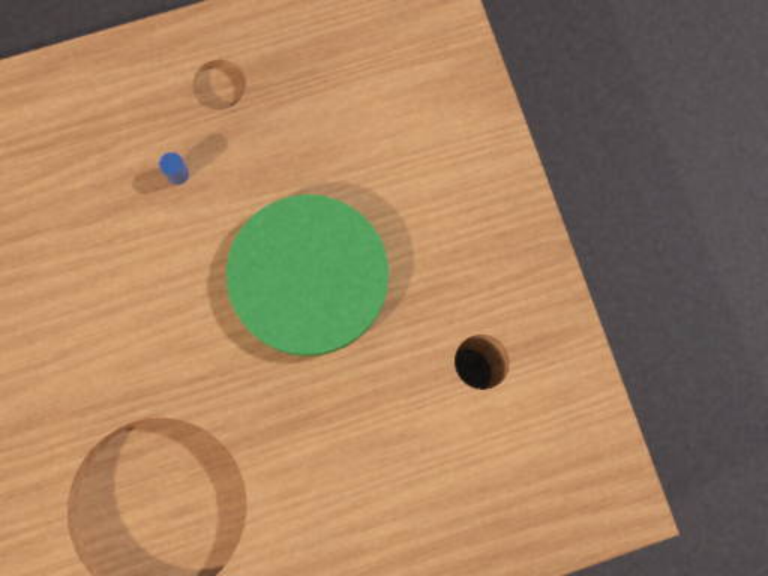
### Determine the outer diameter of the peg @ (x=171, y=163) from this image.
0.6cm

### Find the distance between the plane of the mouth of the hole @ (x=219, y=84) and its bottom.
0.4cm

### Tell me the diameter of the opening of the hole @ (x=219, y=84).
1.5cm

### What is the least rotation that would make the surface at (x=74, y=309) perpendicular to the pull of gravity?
0°

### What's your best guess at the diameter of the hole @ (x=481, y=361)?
1.5cm

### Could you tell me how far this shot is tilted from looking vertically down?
10°

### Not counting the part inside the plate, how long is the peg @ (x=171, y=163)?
1.0cm

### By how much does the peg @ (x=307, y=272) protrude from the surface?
0.6cm

